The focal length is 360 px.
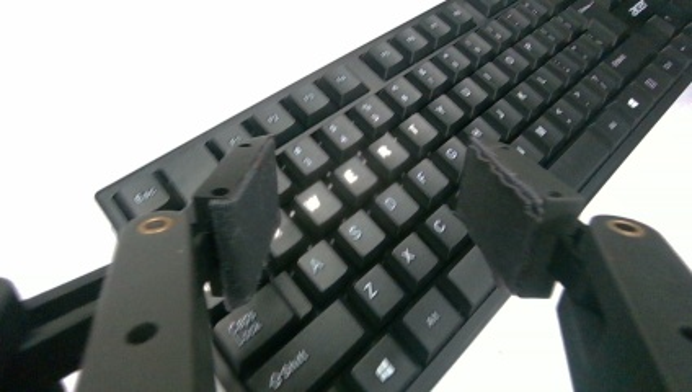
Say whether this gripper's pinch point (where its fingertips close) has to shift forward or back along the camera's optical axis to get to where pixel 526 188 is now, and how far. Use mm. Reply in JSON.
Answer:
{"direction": "back", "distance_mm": 28}

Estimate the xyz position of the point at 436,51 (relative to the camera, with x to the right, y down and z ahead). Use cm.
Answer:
(4.7, -7.5, 18.3)

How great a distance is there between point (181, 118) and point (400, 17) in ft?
0.478

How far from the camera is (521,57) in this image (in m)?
0.186

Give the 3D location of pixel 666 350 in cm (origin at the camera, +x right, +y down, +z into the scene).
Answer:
(4.3, 2.1, 4.8)

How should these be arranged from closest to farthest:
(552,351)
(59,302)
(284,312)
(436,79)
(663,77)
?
(59,302) → (284,312) → (552,351) → (436,79) → (663,77)

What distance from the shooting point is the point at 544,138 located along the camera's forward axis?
165 mm

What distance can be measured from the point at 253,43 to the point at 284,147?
0.084m

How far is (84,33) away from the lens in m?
0.179

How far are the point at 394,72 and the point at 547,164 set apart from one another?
0.084m

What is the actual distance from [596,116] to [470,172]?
12.6cm

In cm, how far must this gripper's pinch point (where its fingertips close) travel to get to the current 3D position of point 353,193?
2.9

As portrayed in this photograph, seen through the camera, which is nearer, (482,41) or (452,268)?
(452,268)

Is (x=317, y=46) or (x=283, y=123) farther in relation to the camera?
(x=317, y=46)

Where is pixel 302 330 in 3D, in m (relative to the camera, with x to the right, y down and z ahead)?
(-0.014, 0.043, 0.114)

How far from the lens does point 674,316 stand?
53 millimetres

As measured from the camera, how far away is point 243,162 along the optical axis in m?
0.091

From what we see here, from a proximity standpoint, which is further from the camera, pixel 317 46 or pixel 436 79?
pixel 317 46

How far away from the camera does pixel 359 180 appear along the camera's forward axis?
140 mm

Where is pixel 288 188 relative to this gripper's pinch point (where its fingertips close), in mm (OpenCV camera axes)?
(-27, 2, 26)

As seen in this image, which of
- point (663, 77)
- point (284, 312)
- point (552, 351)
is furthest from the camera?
point (663, 77)

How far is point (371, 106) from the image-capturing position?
15.6 cm

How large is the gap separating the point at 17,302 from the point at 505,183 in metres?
0.101

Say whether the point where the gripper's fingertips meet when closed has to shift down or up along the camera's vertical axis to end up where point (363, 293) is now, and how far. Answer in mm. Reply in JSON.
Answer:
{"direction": "down", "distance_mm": 38}

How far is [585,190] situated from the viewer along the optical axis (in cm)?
16.1

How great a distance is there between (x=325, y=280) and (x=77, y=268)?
0.093 meters

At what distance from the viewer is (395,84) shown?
164mm
